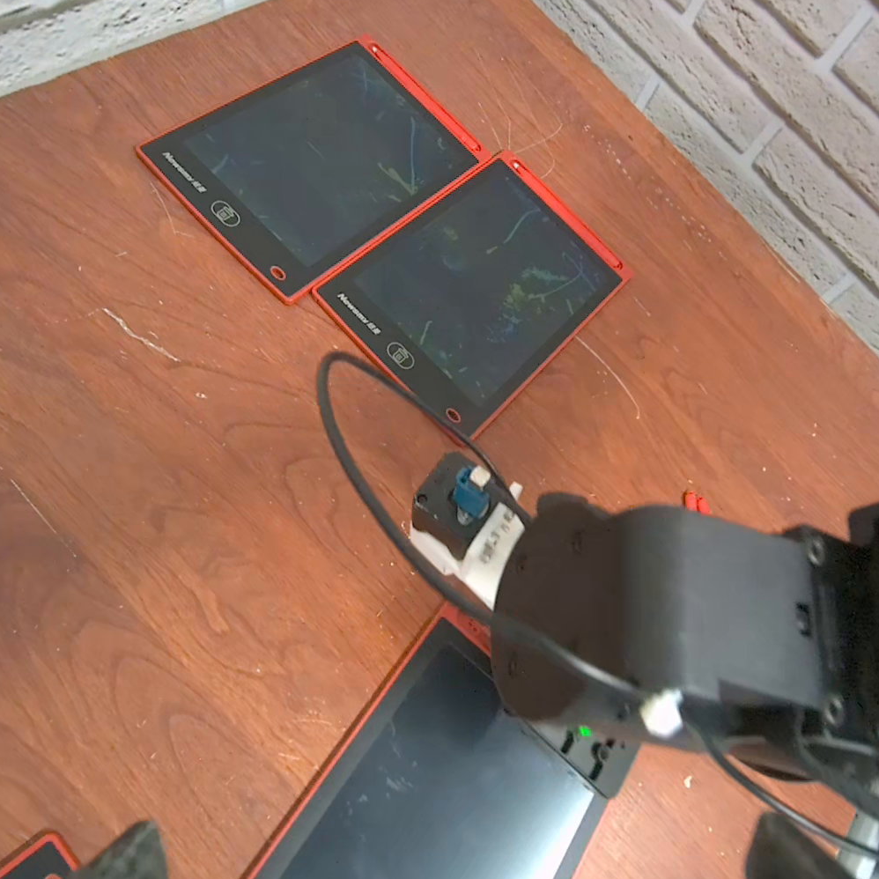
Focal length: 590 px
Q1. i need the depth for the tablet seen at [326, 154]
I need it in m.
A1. 0.432

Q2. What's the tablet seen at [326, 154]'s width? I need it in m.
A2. 0.140

